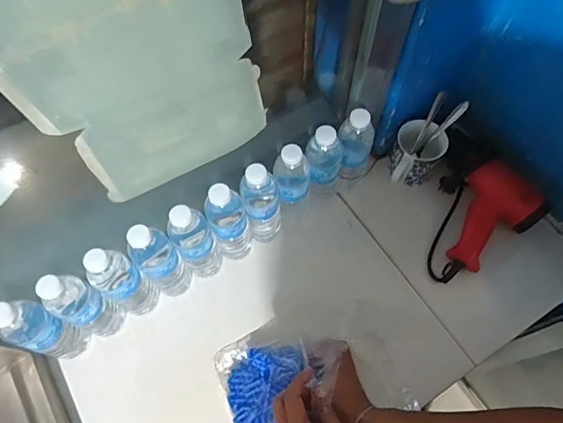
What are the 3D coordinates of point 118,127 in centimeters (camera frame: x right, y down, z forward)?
(-17.8, -9.1, 46.5)

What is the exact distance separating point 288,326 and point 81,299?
324mm

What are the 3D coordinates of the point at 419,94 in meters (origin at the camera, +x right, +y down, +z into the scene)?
(0.238, -0.201, 0.738)

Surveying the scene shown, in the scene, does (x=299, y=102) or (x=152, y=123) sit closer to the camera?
(x=152, y=123)

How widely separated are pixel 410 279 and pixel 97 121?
0.557 m

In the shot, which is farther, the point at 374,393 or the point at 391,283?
the point at 391,283

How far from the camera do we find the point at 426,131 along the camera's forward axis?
0.790 meters

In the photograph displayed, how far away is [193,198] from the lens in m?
0.660

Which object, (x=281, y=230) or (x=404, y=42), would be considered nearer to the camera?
(x=404, y=42)

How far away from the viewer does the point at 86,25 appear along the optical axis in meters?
0.357

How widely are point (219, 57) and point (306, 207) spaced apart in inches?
15.59

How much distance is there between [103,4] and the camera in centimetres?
35.1

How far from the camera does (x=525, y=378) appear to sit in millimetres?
1294

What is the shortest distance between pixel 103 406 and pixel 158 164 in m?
0.398

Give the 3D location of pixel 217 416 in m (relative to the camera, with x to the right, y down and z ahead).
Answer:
(-0.098, 0.316, 0.659)

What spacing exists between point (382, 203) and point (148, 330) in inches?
18.73

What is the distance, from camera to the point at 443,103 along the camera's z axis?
29.96 inches

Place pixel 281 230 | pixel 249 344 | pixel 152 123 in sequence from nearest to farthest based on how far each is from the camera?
pixel 152 123
pixel 249 344
pixel 281 230

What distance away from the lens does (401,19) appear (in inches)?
23.04

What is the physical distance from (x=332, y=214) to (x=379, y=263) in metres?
0.126

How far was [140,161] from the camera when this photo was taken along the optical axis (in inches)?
20.87

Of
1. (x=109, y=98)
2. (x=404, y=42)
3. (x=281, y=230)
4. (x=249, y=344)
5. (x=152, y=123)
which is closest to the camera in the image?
(x=109, y=98)

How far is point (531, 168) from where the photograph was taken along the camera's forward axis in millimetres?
776
